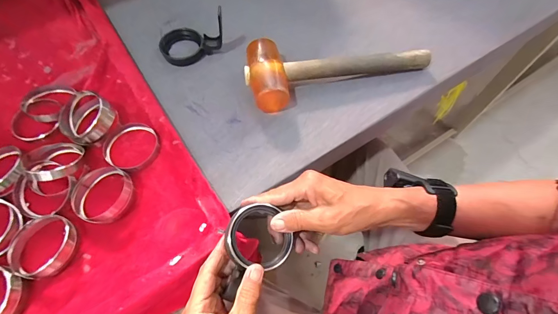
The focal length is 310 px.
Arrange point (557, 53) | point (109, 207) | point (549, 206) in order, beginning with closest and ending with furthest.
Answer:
point (549, 206)
point (109, 207)
point (557, 53)

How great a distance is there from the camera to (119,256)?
0.366 m

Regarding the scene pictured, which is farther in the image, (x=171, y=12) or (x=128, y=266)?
(x=171, y=12)

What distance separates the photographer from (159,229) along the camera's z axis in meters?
0.381

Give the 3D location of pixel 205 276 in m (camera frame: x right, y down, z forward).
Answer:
(-0.075, 0.122, 0.312)

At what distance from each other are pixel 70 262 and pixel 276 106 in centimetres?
32.8

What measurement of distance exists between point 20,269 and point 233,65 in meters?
0.391

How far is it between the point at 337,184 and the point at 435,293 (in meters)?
0.132

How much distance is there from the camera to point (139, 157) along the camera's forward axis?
42.5 centimetres

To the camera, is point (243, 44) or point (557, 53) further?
point (557, 53)

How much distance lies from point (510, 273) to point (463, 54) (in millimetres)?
450

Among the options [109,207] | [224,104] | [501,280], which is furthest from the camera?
[224,104]

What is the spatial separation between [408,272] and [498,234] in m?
0.135

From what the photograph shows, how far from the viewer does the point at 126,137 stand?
0.441 meters

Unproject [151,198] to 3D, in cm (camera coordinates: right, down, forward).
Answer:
(-16.7, 5.4, 39.9)

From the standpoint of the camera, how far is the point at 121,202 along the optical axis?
38.9cm

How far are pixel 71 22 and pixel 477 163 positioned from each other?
1.409 metres

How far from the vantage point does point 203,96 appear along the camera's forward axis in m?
0.488

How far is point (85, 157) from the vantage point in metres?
0.425

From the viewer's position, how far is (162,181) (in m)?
0.409

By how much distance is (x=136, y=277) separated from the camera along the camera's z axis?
35.4 cm

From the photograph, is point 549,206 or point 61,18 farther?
point 61,18

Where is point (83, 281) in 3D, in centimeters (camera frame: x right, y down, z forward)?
(-22.4, 14.4, 35.1)
